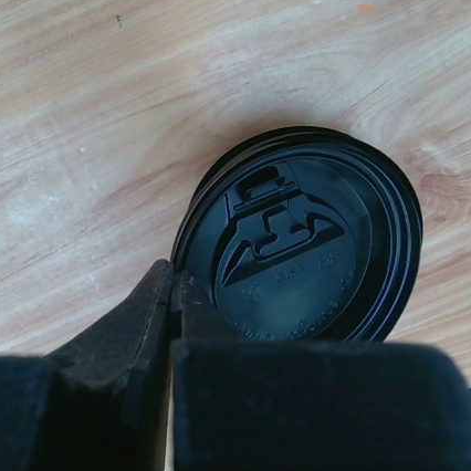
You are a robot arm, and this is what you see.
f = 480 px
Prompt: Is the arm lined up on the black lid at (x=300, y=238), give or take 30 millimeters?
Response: No

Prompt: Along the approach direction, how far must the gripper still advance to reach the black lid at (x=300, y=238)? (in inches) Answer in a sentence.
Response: Measured along the approach axis, the fingertips are short of the black lid at (x=300, y=238) by 0.8 inches.

